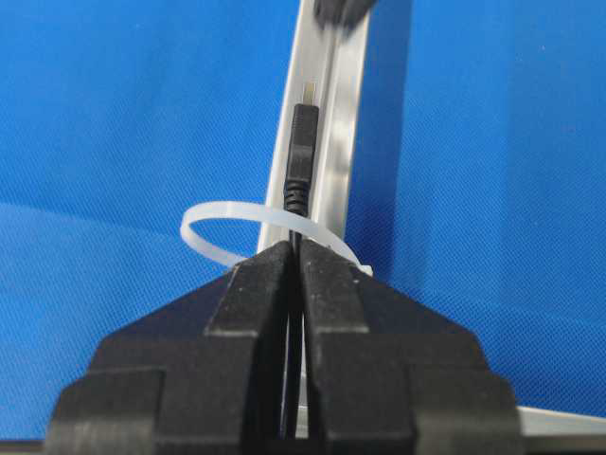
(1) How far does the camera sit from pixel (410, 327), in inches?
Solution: 4 inches
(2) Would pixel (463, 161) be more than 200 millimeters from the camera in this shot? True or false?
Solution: true
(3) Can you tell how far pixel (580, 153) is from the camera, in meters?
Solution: 0.27 meters
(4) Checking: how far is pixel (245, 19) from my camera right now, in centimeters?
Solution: 29 centimeters
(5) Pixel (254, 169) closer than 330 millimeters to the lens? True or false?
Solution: true
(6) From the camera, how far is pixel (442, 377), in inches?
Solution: 3 inches
